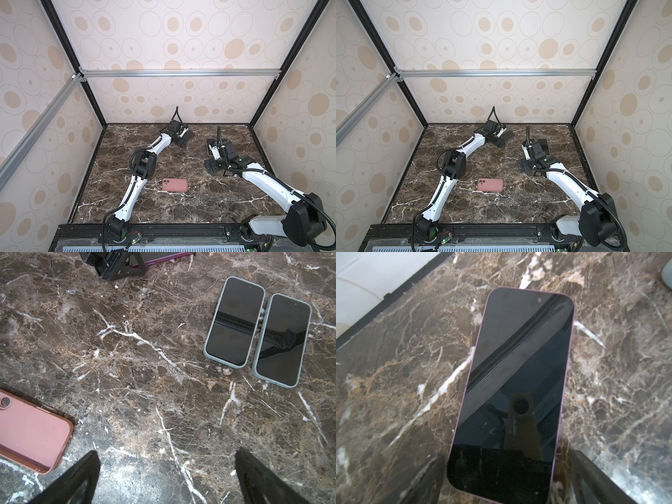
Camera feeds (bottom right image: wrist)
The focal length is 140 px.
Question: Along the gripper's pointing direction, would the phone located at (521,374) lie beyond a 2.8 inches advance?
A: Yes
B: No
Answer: B: No

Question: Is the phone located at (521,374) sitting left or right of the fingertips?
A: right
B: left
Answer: A: right

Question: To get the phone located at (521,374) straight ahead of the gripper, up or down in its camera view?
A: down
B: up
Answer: B: up

